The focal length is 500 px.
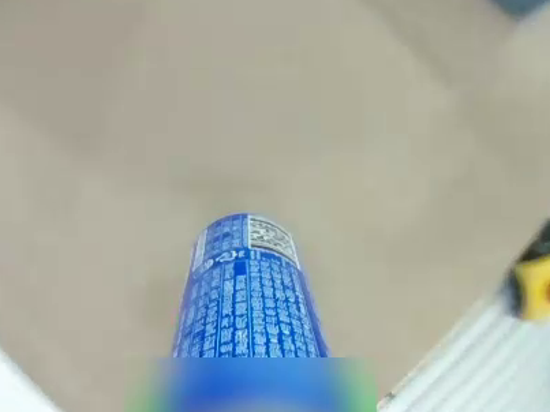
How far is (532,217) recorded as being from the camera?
49.1 centimetres

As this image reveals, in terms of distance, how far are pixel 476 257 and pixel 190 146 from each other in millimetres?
304

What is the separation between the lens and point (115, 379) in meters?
0.422

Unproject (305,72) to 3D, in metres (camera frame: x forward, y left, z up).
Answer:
(0.464, -0.030, 0.127)

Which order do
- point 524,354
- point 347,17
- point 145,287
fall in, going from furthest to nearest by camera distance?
point 524,354
point 347,17
point 145,287

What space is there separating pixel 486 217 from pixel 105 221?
375 millimetres

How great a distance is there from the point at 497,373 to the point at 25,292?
602 mm

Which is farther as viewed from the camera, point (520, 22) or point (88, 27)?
point (520, 22)

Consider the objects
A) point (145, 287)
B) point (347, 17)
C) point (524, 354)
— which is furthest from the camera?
point (524, 354)

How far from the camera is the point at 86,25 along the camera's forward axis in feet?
1.436

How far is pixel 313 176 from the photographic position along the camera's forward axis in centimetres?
45.8

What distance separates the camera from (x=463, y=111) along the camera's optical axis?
0.485 m

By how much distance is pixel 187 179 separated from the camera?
442 mm

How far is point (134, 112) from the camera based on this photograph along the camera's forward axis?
1.441ft

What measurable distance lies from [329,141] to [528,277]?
335mm

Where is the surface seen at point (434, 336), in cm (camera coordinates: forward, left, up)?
(46.8, -16.1, -12.7)

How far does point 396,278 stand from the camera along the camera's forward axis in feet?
1.523

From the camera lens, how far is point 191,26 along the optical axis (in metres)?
0.452

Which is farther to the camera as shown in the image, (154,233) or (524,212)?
(524,212)

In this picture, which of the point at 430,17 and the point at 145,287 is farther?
the point at 430,17

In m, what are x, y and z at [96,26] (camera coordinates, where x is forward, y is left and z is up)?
(0.439, 0.169, 0.177)

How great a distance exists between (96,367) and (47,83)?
27.3cm

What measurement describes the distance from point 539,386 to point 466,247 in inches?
13.08
